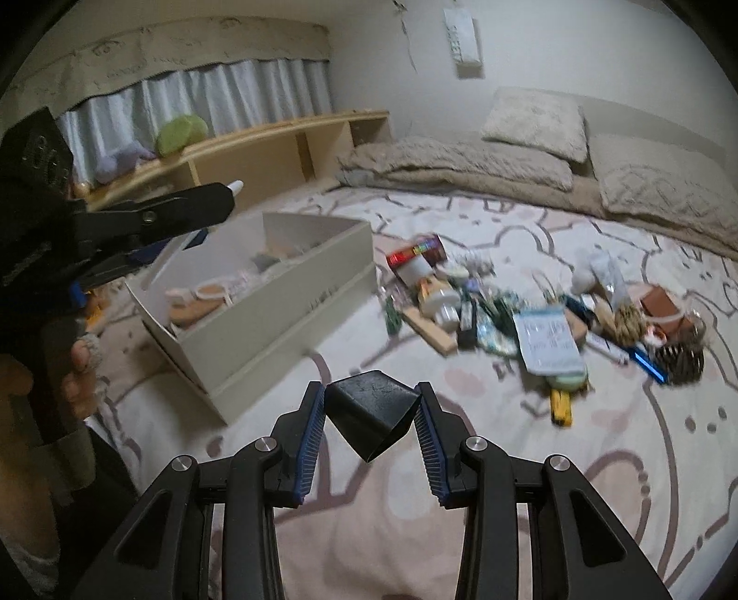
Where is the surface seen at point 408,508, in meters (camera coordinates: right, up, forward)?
(0.029, -0.155, 0.171)

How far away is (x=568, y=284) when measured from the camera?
0.37 metres

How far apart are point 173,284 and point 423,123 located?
1.28 meters

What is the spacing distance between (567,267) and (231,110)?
4.068 ft

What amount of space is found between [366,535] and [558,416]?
191 millimetres

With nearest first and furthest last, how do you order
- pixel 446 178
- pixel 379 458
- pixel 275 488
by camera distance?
pixel 275 488, pixel 379 458, pixel 446 178

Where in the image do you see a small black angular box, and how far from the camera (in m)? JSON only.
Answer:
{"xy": [370, 408], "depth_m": 0.112}

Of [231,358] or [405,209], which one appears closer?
[231,358]

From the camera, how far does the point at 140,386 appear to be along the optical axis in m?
0.31

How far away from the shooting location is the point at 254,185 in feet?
3.39

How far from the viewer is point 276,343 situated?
0.985 ft

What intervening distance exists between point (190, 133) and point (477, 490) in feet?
2.70

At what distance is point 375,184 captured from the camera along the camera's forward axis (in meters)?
0.98

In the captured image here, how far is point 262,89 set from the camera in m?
0.96

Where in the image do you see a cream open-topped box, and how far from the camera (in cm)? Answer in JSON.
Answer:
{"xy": [275, 322], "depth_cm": 29.6}

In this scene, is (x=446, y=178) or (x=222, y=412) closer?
(x=222, y=412)

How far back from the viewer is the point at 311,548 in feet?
0.49

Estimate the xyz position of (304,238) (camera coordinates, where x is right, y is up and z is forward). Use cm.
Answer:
(-11.6, 11.1, 50.1)

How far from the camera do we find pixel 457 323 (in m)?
0.33

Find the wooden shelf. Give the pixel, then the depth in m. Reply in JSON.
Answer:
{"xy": [255, 150], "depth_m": 0.987}
